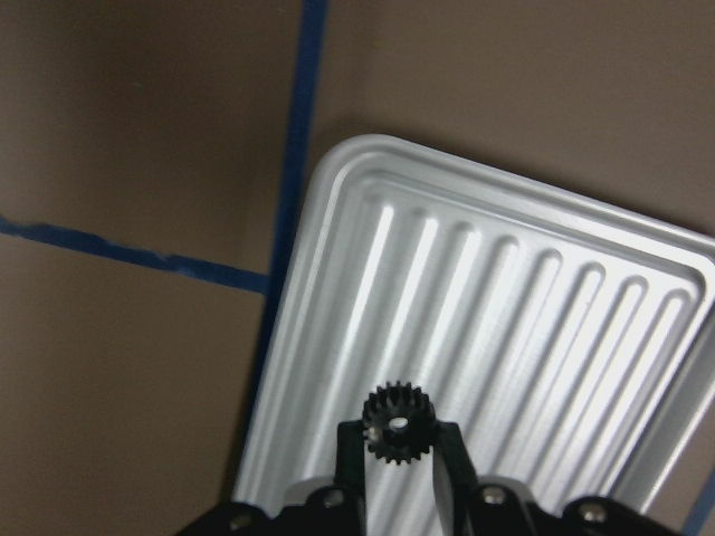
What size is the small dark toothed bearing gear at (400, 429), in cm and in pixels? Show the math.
True size ≈ 2.2 cm
Opposite edges: (395, 385), (404, 460)
Size in pixels = sqrt((404 - 395)^2 + (460 - 385)^2) = 76 px
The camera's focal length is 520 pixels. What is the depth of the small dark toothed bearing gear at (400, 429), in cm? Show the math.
Depth = focal length * true size / size in pixels = 520 * 2.2 / 76 = 15.1 cm
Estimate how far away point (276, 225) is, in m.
0.232
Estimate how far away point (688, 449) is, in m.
0.256
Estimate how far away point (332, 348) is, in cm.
24.8
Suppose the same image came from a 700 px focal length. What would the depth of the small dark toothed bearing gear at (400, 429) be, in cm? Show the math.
Depth = focal length * true size / size in pixels = 700 * 2.2 / 76 = 20.3 cm
